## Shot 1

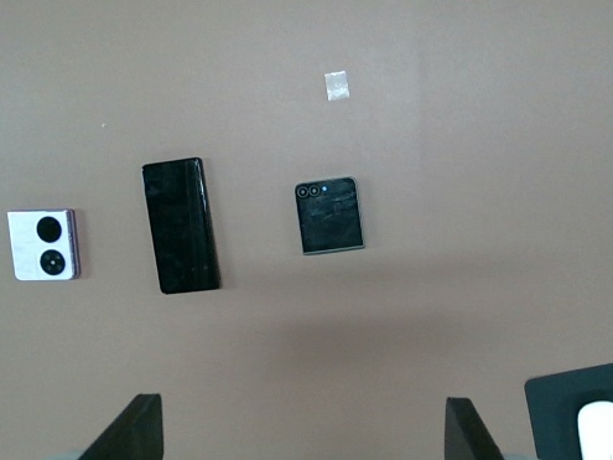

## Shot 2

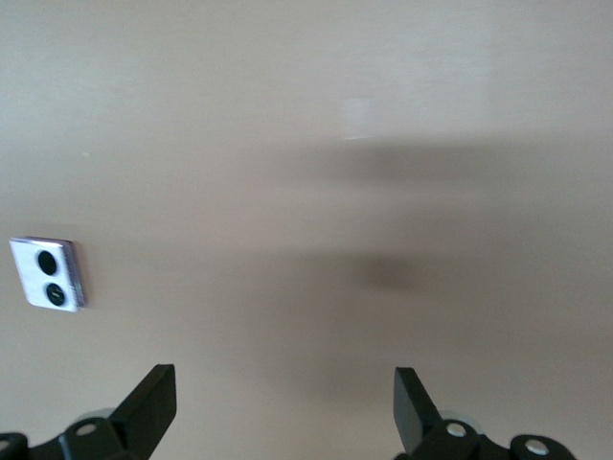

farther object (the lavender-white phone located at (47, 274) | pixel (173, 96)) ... the lavender-white phone located at (47, 274)
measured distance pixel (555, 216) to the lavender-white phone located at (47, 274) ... 51.2 cm
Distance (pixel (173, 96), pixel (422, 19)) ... 21.4 cm
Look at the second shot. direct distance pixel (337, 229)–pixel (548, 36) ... 20.0 cm
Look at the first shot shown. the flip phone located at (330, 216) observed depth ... 55.5 cm
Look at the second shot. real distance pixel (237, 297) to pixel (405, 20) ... 28.1 cm
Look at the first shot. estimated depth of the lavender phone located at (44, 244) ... 59.3 cm
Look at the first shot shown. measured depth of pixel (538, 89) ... 51.2 cm
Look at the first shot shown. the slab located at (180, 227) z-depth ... 57.4 cm
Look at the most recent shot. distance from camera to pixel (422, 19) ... 25.6 cm
